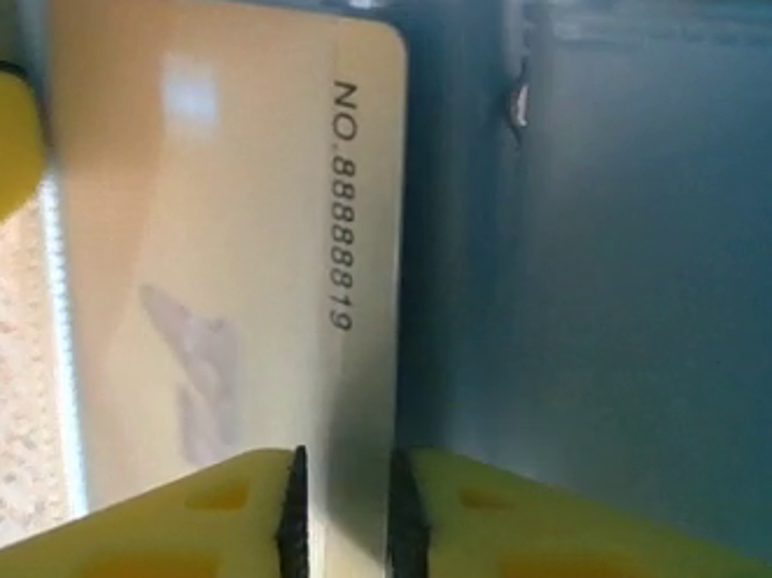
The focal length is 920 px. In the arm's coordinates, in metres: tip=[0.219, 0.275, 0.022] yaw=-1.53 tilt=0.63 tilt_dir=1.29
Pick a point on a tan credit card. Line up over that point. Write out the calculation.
Tan credit card: pixel (218, 217)
Where the gripper would land: (369, 477)
Error right in the image ≈ -0.021 m
Error up in the image ≈ 0.024 m
Image right, in the arm's axes = (cos(yaw), sin(yaw)) = (cos(-1.53), sin(-1.53)) = (0.041, -0.999)
Image up, in the arm's axes = (-sin(yaw), cos(yaw)) = (0.999, 0.041)
Move = error right · image right + error up · image up = -0.021 · (0.041, -0.999) + 0.024 · (0.999, 0.041) = (0.023, 0.022) m
Target = tip + move = (0.219, 0.275) + (0.023, 0.022) = (0.242, 0.297) m
Length of the move = √(0.023² + 0.022²) = 0.032 m
Lined up to begin with (within 0.02 m)? 0.032 ≥ 0.02, so no
